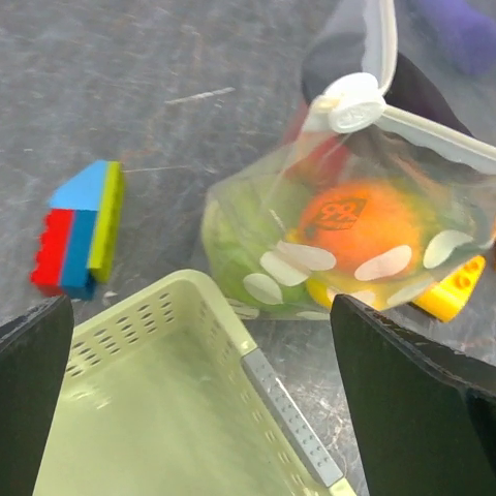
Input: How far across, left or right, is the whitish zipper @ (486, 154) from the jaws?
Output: Maybe 96 mm to the right.
